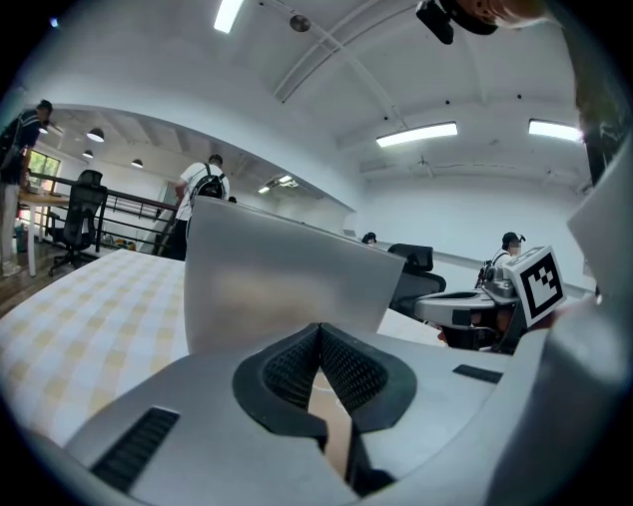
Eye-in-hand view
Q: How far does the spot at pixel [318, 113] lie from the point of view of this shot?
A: It's about 2.444 meters away.
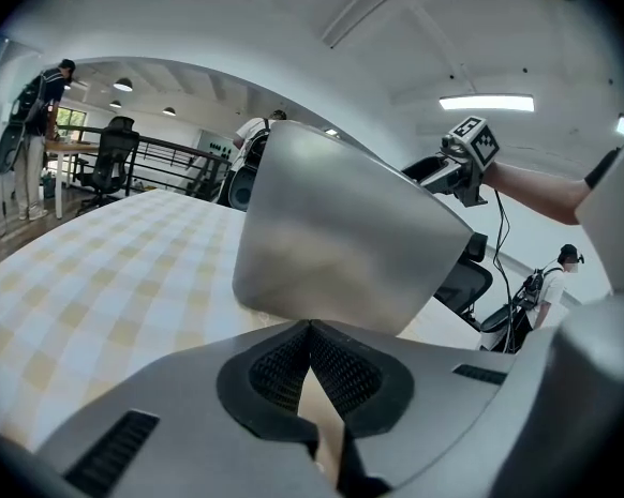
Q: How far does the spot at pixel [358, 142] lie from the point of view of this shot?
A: It's about 2.823 meters away.
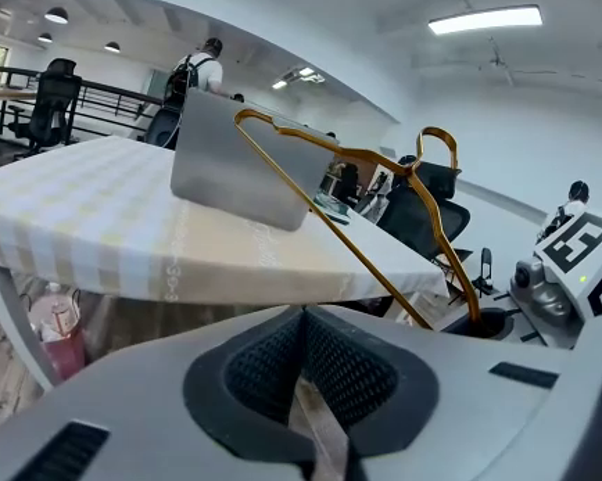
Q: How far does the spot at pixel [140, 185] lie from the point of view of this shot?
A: It's about 0.429 meters away.
